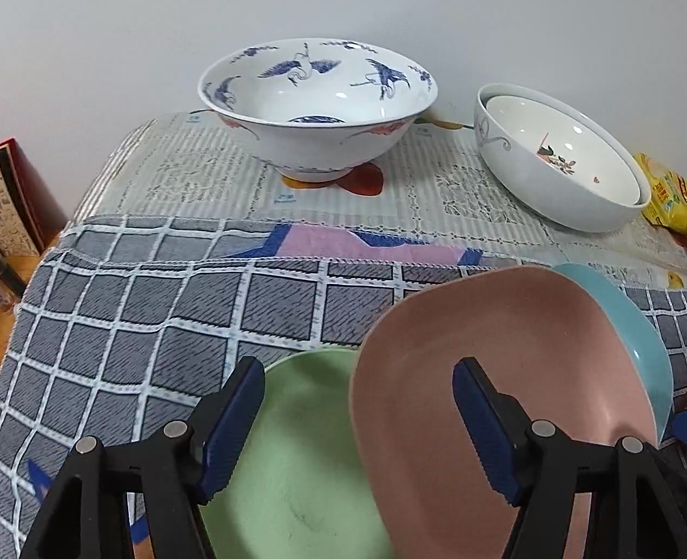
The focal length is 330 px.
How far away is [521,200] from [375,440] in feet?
0.748

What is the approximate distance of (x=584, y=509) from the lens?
9.8 centimetres

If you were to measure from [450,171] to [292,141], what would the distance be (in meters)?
0.166

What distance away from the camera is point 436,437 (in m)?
0.126

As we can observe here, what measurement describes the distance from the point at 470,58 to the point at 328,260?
0.278m

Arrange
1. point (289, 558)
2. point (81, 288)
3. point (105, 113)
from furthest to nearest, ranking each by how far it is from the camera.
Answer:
point (105, 113), point (81, 288), point (289, 558)

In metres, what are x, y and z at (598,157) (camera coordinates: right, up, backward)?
(0.282, 0.136, -0.273)

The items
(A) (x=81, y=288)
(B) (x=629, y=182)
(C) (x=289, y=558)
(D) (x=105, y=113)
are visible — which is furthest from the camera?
(D) (x=105, y=113)

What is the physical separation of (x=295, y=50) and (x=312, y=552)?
0.376 m

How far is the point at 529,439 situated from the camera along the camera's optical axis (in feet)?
0.216

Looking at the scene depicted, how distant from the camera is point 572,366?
0.139 meters

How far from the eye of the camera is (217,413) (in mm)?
78

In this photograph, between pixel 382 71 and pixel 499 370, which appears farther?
pixel 382 71

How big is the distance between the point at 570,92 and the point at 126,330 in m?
0.495

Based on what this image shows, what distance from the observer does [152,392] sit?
0.139 m

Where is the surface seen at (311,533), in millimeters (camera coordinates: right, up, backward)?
(-17, -120, -124)

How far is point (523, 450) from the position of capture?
0.209 ft

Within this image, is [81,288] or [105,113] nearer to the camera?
[81,288]

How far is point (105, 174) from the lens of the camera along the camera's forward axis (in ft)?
0.838

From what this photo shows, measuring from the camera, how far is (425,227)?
0.781 ft

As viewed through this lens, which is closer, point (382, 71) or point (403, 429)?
point (403, 429)

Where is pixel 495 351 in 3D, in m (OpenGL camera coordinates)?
(0.072, -0.035, -0.145)
